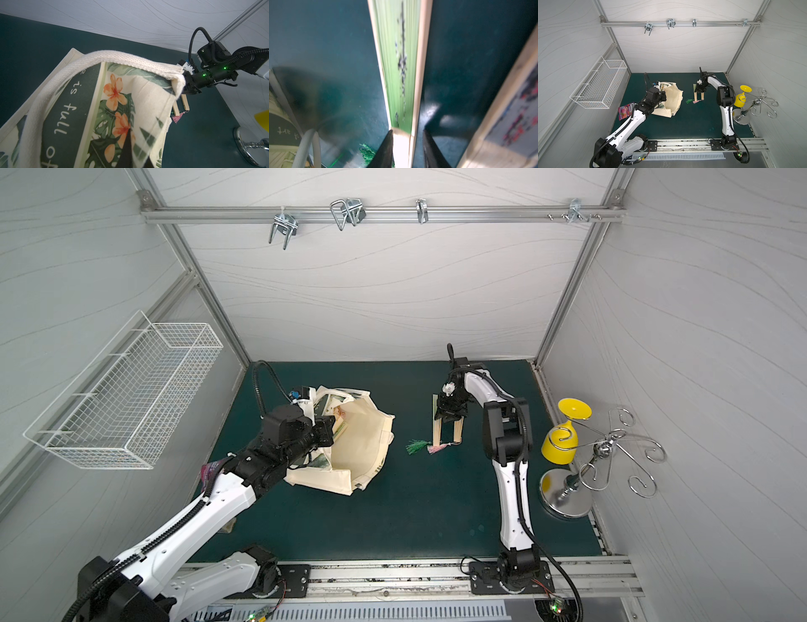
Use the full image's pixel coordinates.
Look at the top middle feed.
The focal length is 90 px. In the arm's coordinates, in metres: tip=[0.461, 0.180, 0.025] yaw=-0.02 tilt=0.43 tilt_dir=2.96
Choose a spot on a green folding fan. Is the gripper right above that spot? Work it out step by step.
Green folding fan: pixel (400, 72)
Where the gripper would land: (406, 134)
Gap right in the image ~ -0.003 m
Gap up in the image ~ 0.063 m
Image right, in the arm's axes = (cos(yaw), sin(yaw)) = (cos(-0.02), sin(-0.02)) = (1.000, -0.020)
Image up, in the arm's axes = (-sin(yaw), cos(yaw)) = (0.020, 1.000)
Move = gap right * image right + gap up * image up = -0.003 * (1.000, -0.020) + 0.063 * (0.020, 1.000) = (-0.002, 0.063) m
New position = tip + move = (0.461, 0.180) + (-0.002, 0.063) = (0.459, 0.243) m
Distance to move = sqrt((-0.002)**2 + 0.063**2) = 0.063 m
Lined up (within 0.02 m)? 0.063 >= 0.02, so no
